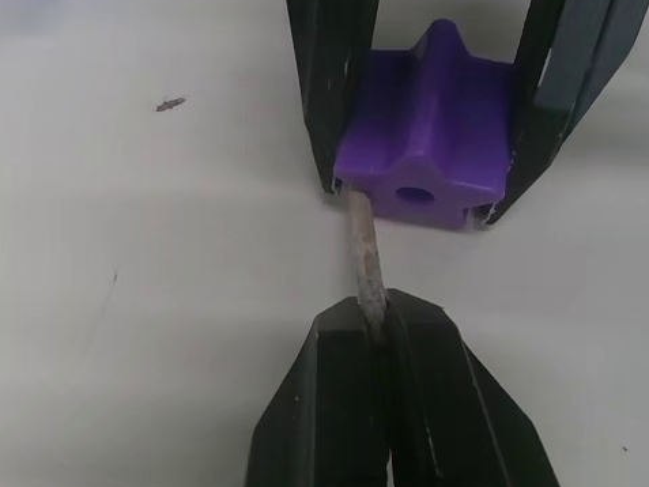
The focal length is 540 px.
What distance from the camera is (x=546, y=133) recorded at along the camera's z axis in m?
0.097

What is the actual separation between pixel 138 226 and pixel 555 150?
0.090 meters

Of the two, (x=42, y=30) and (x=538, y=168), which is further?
(x=42, y=30)

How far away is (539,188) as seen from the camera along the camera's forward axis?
11.8cm

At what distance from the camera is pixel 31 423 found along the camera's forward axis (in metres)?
0.110

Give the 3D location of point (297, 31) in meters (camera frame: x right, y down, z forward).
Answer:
(-0.005, -0.039, 0.099)

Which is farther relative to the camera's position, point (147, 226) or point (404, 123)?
point (147, 226)

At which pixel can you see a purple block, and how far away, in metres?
[433, 142], 0.095 metres

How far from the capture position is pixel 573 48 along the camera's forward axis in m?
0.090

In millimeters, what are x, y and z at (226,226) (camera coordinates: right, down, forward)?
(-22, -4, 121)

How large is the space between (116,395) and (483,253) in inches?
3.23

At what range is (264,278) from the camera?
116mm

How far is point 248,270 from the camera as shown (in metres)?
0.117

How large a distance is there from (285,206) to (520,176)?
50 mm

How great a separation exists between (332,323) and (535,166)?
50 millimetres

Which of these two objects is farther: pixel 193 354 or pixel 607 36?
pixel 193 354

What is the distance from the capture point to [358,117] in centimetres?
10.6

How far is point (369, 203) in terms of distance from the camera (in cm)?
11.1
